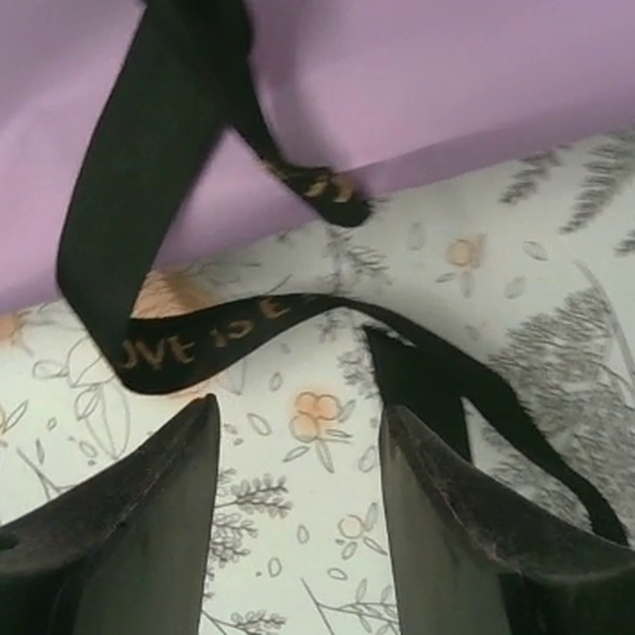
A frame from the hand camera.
Q: What distance lies between the black ribbon and the tips of the gripper? Use a full sentence.
A: Right now, the black ribbon is 74 mm from the gripper tips.
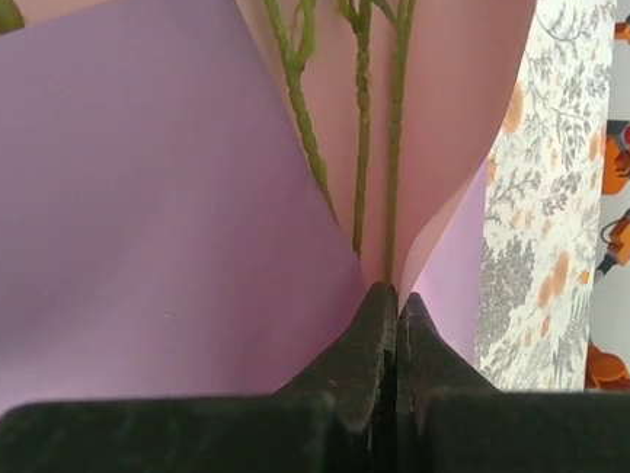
Q: What distance lies between the lilac paper near (137, 240) and the tips of the gripper? Use a full sentence.
A: Right now, the lilac paper near (137, 240) is 87 mm from the gripper tips.
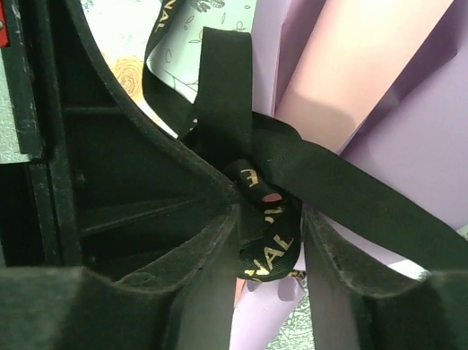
Q: What distance lies between the black ribbon and the tips of the gripper? Use a full sentence.
A: Right now, the black ribbon is 19 mm from the gripper tips.
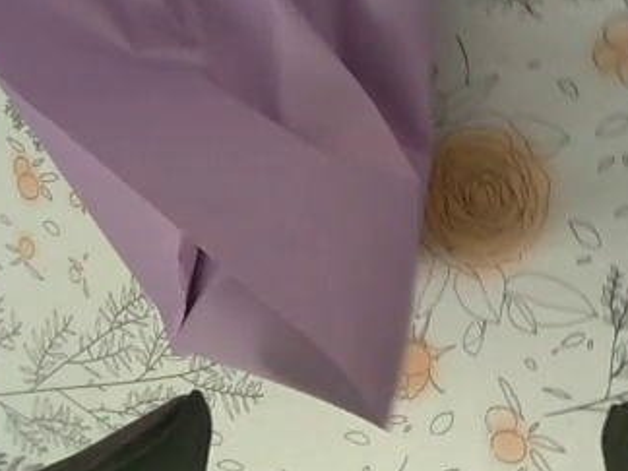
Q: What distance lies between the lilac paper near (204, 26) and the tips of the gripper? Use a full sentence.
A: Right now, the lilac paper is 103 mm from the gripper tips.
